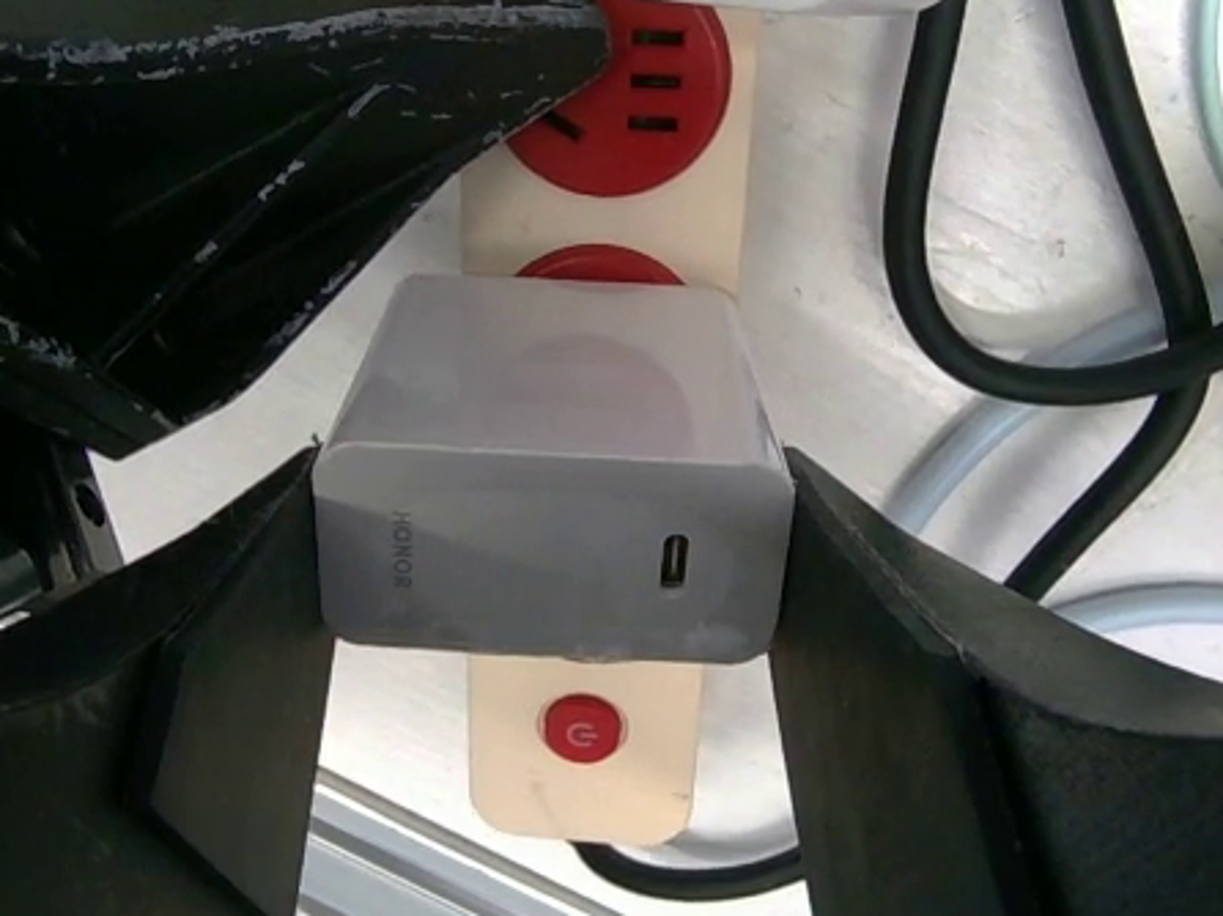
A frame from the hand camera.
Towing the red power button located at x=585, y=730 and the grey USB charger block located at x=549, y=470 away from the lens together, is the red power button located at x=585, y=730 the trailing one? no
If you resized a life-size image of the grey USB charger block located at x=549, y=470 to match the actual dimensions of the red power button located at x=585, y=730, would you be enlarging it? no
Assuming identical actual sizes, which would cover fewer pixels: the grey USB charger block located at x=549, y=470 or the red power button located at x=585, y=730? the red power button
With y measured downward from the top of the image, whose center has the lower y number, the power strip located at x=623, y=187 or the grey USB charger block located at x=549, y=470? the power strip
